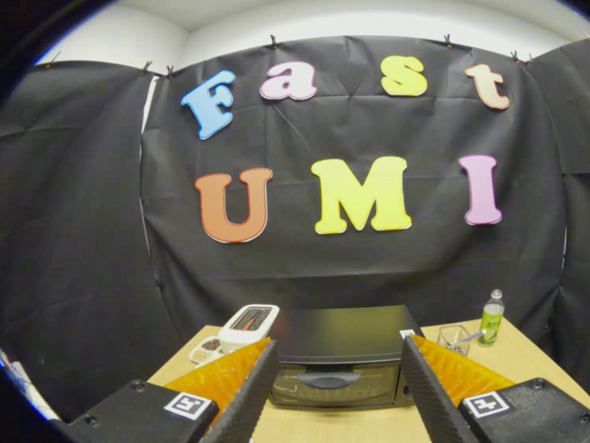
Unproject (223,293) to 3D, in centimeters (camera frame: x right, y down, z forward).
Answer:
(-32.0, 34.3, 102.2)

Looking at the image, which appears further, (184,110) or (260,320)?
(184,110)

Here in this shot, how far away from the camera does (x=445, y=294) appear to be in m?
0.811

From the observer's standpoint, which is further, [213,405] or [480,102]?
[480,102]

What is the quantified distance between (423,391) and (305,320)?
509 millimetres

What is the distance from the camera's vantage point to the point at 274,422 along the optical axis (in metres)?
0.357

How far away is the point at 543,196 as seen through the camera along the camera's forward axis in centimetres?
67.0

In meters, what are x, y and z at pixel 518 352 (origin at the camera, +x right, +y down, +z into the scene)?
(0.581, 0.394, 0.375)

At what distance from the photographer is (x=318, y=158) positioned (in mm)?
936

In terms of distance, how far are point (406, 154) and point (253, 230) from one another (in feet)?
2.222

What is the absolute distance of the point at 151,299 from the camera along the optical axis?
1092 mm

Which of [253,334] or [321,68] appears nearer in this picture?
[253,334]

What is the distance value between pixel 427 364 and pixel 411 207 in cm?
85.0

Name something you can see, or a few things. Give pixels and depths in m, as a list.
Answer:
- toaster oven (342, 338): 0.447 m

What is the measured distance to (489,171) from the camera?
750mm

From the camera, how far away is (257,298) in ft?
3.228

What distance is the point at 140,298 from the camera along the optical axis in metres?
1.035

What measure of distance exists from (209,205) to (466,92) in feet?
4.056
